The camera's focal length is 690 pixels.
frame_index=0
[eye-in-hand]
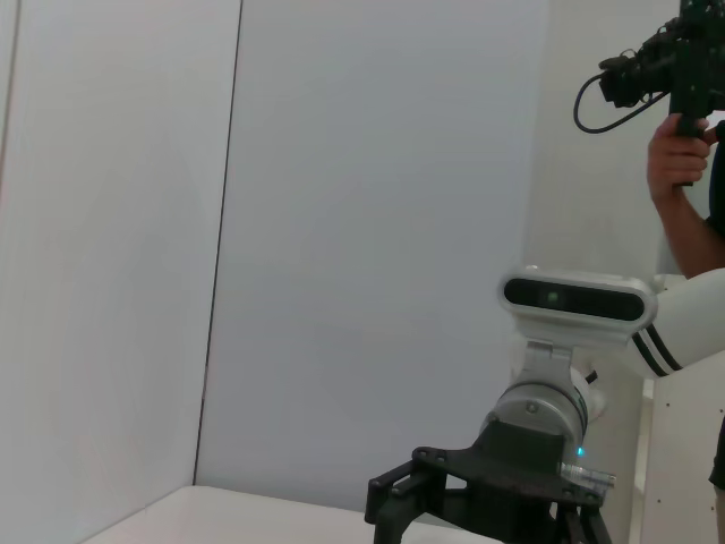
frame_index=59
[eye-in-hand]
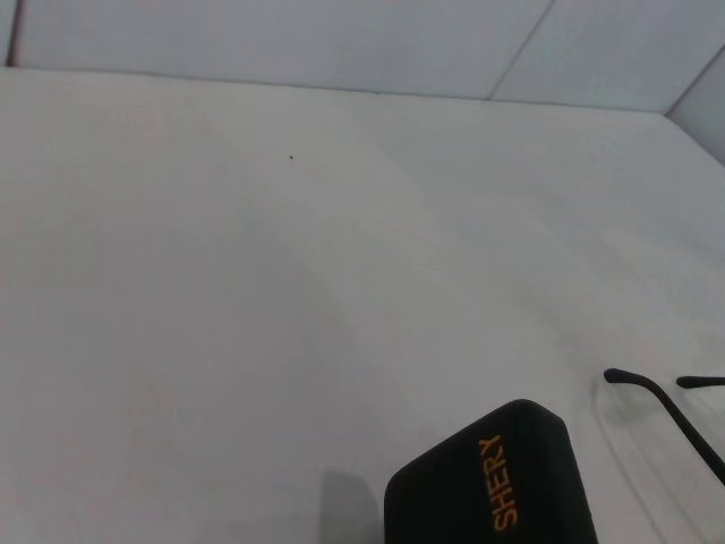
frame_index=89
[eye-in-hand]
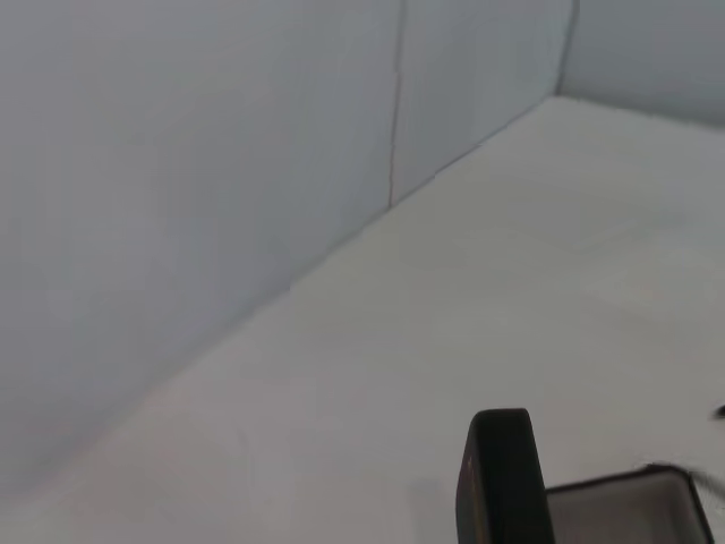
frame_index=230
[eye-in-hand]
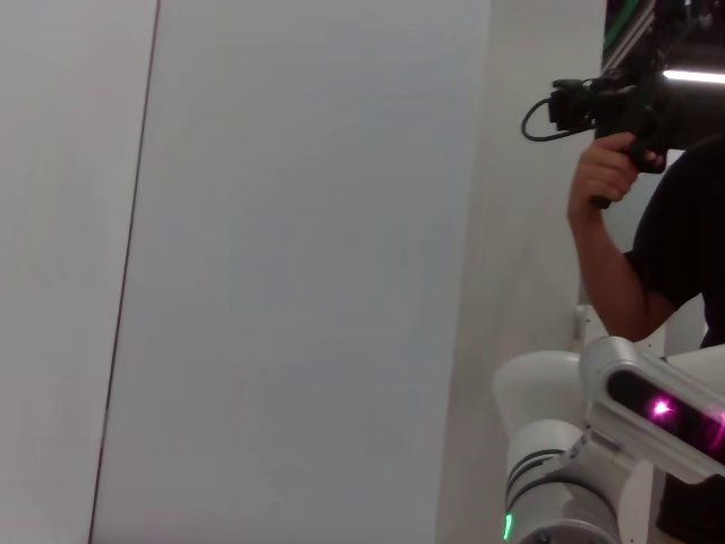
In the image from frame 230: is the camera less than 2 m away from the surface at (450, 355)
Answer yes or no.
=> yes
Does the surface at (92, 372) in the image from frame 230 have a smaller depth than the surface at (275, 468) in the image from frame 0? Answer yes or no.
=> yes
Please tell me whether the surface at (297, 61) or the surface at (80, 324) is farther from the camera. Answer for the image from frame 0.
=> the surface at (297, 61)
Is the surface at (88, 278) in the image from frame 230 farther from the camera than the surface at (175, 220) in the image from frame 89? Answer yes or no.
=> yes
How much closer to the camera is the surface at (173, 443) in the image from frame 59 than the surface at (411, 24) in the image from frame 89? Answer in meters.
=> 0.277 m
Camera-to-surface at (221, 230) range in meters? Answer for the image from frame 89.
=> 0.406 m
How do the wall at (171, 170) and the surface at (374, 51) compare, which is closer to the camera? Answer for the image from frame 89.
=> the wall at (171, 170)
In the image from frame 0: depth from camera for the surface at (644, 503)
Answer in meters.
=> 1.347 m
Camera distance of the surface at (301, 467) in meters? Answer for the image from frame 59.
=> 0.251 m
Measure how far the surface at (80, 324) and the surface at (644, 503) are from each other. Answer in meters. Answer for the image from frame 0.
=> 1.157 m
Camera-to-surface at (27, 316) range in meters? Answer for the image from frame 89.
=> 0.315 m
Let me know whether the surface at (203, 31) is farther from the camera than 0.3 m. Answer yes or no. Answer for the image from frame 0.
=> yes
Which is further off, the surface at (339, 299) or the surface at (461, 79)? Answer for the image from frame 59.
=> the surface at (461, 79)
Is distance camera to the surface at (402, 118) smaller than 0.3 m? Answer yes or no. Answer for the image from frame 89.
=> no
